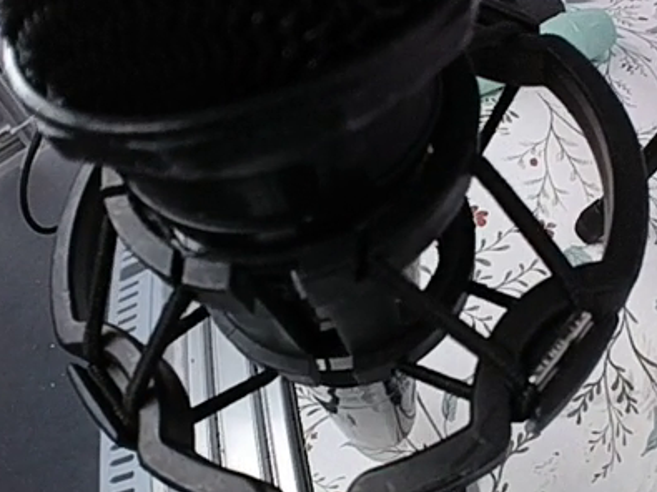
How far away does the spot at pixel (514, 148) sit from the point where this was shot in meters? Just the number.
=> 0.382
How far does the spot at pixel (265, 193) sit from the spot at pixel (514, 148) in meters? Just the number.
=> 0.360
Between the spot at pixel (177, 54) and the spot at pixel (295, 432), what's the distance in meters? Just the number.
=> 0.269
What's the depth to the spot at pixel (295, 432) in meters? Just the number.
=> 0.291
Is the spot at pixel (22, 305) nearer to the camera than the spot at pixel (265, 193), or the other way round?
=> spot at pixel (265, 193)
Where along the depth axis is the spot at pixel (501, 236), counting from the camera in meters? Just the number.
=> 0.334
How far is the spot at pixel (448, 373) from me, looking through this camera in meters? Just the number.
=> 0.284
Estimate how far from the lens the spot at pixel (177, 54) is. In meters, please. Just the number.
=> 0.049
